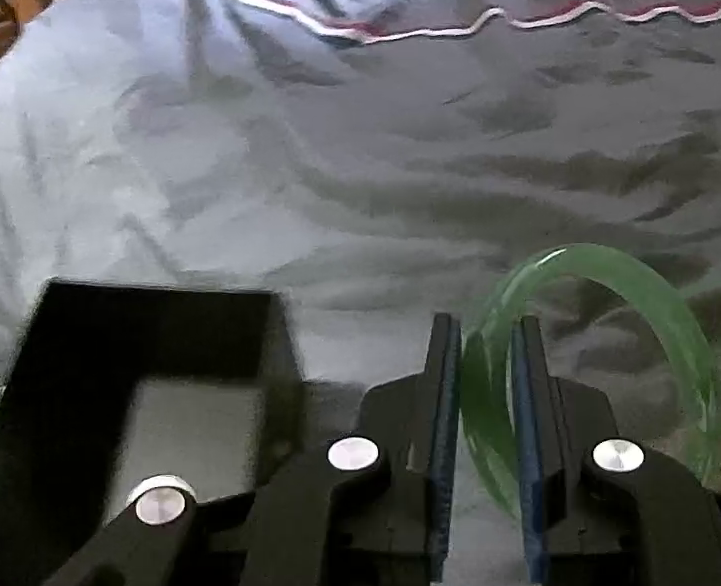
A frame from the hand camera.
[request] Estimate how far from the lens the black open box at (134, 407) is. Answer in centimeters. Answer in JSON.
[reply] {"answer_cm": 30}
[request] please estimate depth for the spot at (597, 354)
Answer in centimeters. Answer in JSON.
[reply] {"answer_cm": 28}
[request] Please estimate how far the black open box at (134, 407) lies from the spot at (597, 354). Answer in centimeters. Answer in JSON.
[reply] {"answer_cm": 23}
[request] What is the depth value of the spot at (674, 221) in centimeters? Answer in JSON.
[reply] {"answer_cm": 31}
